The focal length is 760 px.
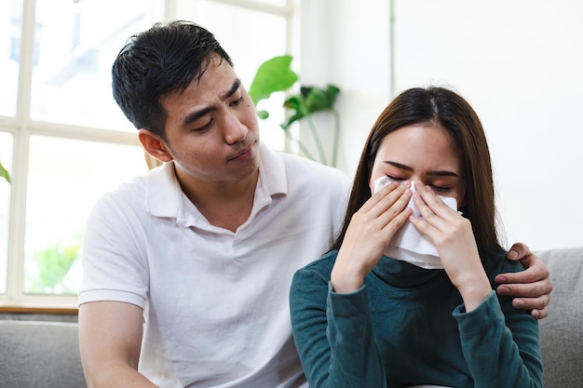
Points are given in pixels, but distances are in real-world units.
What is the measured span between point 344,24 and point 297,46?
0.97 ft

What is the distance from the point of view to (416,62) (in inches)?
136

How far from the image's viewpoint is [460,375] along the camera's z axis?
1349 millimetres

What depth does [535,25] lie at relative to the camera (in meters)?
2.82

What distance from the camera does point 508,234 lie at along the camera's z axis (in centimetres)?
297

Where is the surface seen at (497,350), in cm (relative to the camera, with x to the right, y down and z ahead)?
(33, 25, 120)

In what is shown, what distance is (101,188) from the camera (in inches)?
142

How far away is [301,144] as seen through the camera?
13.3 ft

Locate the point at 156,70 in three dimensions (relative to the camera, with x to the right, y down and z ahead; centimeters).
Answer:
(-30, -27, 167)

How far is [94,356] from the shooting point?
1.57 meters

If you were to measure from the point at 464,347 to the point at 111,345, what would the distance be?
2.44 feet

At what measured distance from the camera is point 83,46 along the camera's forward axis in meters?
3.65

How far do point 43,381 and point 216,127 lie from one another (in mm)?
909

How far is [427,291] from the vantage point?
4.63 ft

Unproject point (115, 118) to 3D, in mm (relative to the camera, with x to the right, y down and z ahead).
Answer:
(-855, -365, 3662)

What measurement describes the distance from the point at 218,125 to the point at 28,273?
2.06 meters

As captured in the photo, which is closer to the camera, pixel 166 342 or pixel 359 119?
pixel 166 342

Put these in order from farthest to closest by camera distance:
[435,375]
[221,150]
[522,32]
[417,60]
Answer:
[417,60]
[522,32]
[221,150]
[435,375]

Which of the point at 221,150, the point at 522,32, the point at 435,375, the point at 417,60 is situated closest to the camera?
the point at 435,375

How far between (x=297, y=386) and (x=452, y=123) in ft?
2.16

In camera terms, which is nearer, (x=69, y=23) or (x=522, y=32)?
(x=522, y=32)

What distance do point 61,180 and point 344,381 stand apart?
8.31 ft

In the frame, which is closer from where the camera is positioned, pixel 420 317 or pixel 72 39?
pixel 420 317
